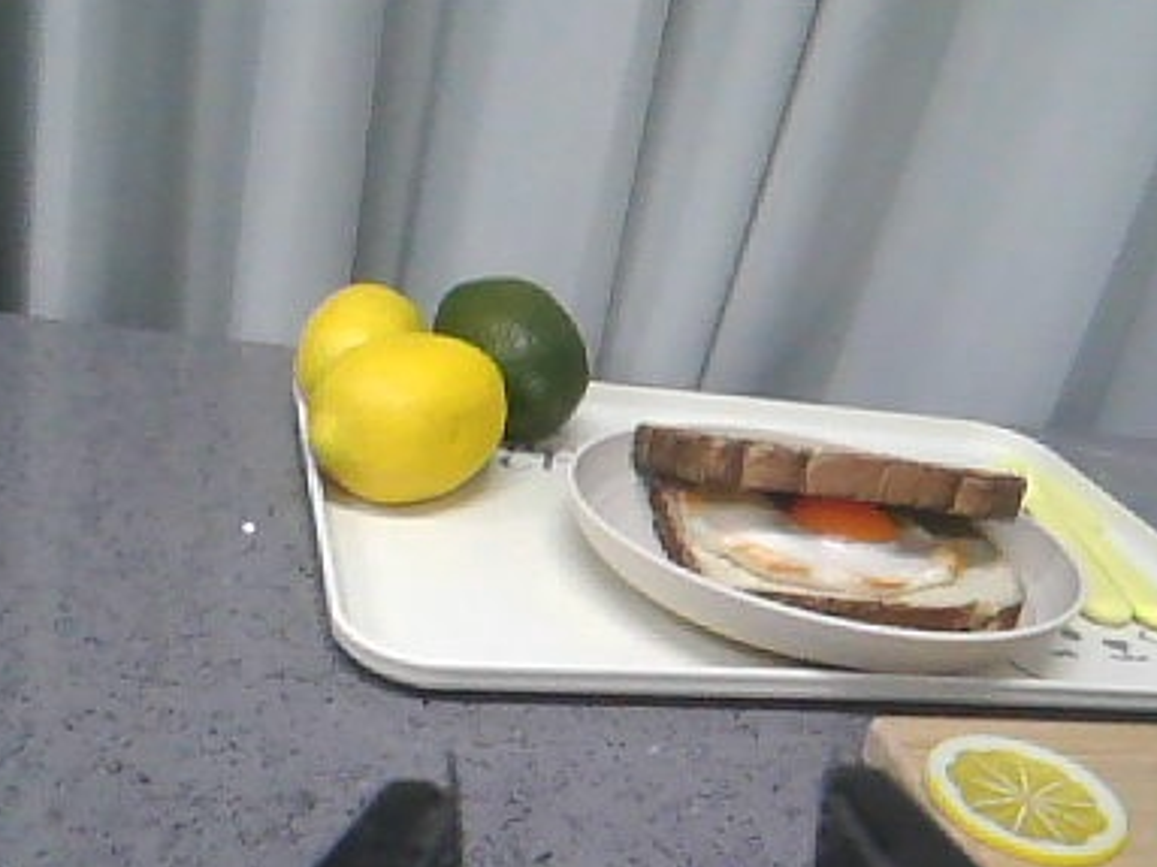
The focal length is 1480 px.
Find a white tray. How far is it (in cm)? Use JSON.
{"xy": [463, 590], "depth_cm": 51.3}
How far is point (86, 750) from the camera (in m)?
0.395
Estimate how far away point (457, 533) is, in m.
0.555
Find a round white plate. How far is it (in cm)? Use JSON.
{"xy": [1046, 572], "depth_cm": 56.1}
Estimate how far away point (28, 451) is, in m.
0.554
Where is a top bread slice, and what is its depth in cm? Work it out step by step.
Location: (693, 454)
Opposite edges: (632, 448), (1018, 501)
Span in pixels = √((1018 - 632)² + (501 - 448)²) = 390 px
Physical span ≈ 14.6 cm
Depth = focal length × physical span / span in pixels = 1480 × 14.6 / 390 = 55.4 cm
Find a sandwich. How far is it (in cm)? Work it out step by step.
Location: (832, 530)
Opposite edges: (650, 504), (1003, 558)
Span in pixels = √((1003 - 650)² + (558 - 504)²) = 357 px
Physical span ≈ 13.9 cm
Depth = focal length × physical span / span in pixels = 1480 × 13.9 / 357 = 57.6 cm
